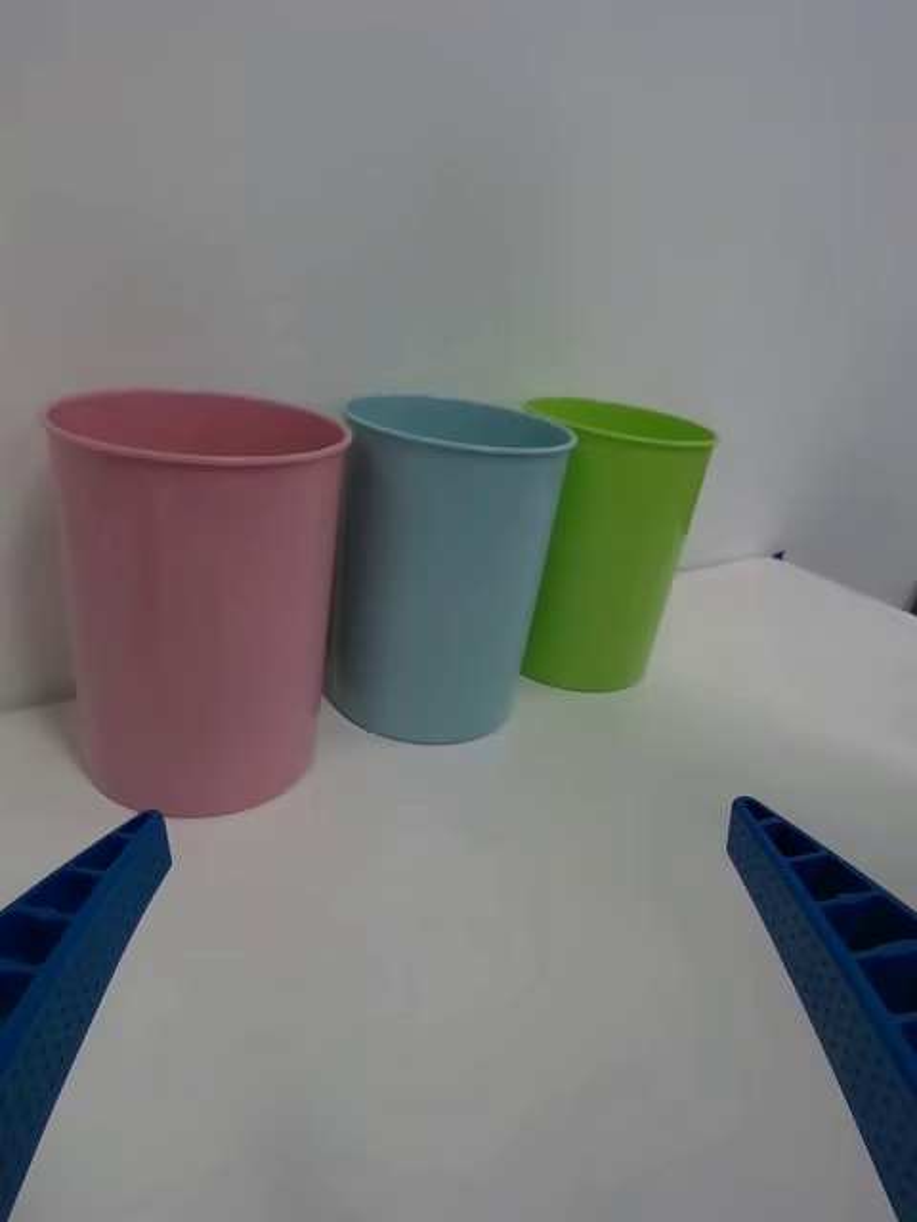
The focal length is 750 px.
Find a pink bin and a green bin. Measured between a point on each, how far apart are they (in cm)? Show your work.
Pink bin: pixel (190, 592), depth ~ 39.2 cm
Green bin: pixel (614, 547), depth ~ 60.7 cm
Difference in the image plane ~ 27.0 cm
Depth difference = 60.7 - 39.2 = 21.5 cm
Straight-line distance = sqrt(difference in the image plane**2 + depth difference**2) = sqrt(27.0**2 + 21.5**2) = 34.5 cm
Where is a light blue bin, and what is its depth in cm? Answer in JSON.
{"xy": [446, 562], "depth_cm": 49.7}
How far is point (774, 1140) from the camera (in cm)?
31.4
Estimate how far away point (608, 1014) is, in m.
0.36
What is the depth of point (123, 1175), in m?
0.27
